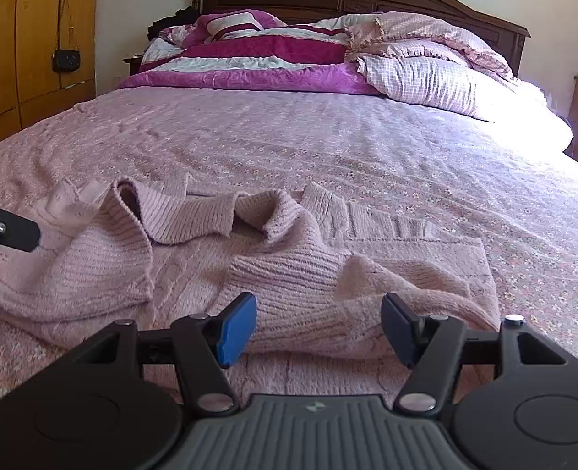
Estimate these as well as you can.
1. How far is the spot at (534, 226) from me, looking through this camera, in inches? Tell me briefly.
Its depth is about 14.7 inches.
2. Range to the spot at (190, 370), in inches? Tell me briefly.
2.7 inches.
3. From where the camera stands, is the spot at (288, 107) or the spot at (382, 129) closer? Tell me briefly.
The spot at (382, 129) is in front.
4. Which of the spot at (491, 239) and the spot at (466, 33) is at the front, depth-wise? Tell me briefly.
That's the spot at (491, 239).
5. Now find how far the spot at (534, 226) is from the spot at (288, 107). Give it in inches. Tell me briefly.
Around 26.3 inches.
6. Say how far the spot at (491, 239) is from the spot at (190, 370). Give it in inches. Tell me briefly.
About 14.4 inches apart.
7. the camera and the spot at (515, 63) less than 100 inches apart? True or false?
True
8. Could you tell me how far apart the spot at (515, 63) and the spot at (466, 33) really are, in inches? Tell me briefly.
About 34.3 inches.
